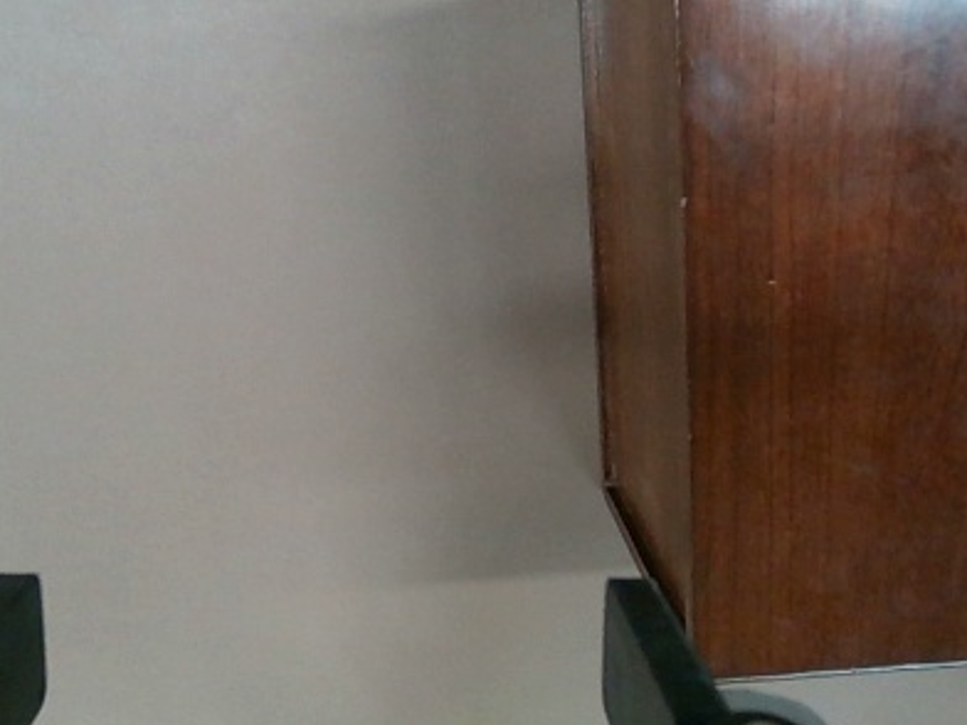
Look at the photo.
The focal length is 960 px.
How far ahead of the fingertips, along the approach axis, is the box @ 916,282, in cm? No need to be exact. 25cm
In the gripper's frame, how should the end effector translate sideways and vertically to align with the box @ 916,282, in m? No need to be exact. right by 0.24m / up by 0.03m
